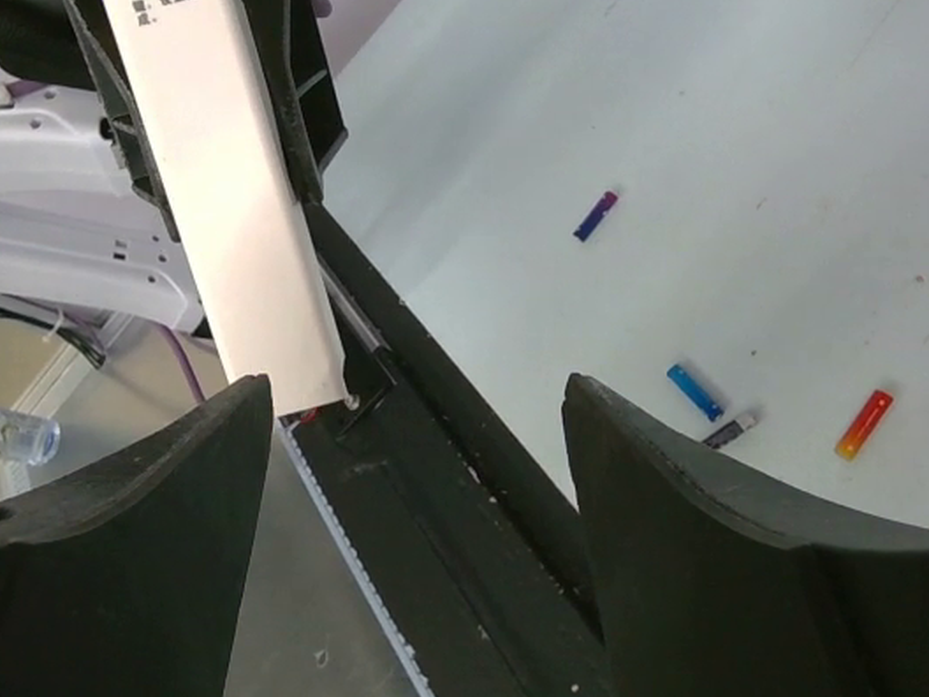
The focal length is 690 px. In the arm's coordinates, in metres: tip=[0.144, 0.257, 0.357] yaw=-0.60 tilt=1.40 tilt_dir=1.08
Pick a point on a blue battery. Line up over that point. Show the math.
Blue battery: pixel (678, 374)
Where the gripper would land: (733, 564)
Gap right in the picture ≈ -0.009 m
Gap up in the picture ≈ 0.118 m
Picture right, in the arm's axes = (cos(yaw), sin(yaw)) = (cos(-0.60), sin(-0.60)) = (0.825, -0.565)
Picture up, in the arm's axes = (-sin(yaw), cos(yaw)) = (0.565, 0.825)
Move = gap right · picture right + gap up · picture up = -0.009 · (0.825, -0.565) + 0.118 · (0.565, 0.825) = (0.059, 0.102) m
Goal = tip + move = (0.144, 0.257) + (0.059, 0.102) = (0.203, 0.359) m
Distance to move = √(0.059² + 0.102²) = 0.118 m
Lined up before the move (within 0.02 m)? 0.118 ≥ 0.02, so no
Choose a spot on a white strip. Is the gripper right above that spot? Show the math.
White strip: pixel (189, 51)
Where the gripper would land: (733, 564)
Gap right in the picture ≈ -0.029 m
Gap up in the picture ≈ 0.072 m
Picture right, in the arm's axes = (cos(yaw), sin(yaw)) = (cos(-0.60), sin(-0.60)) = (0.825, -0.565)
Picture up, in the arm's axes = (-sin(yaw), cos(yaw)) = (0.565, 0.825)
Move = gap right · picture right + gap up · picture up = -0.029 · (0.825, -0.565) + 0.072 · (0.565, 0.825) = (0.017, 0.076) m
Goal = tip + move = (0.144, 0.257) + (0.017, 0.076) = (0.161, 0.333) m
Distance to move = √(0.017² + 0.076²) = 0.078 m
Lined up (within 0.02 m)? 0.078 ≥ 0.02, so no
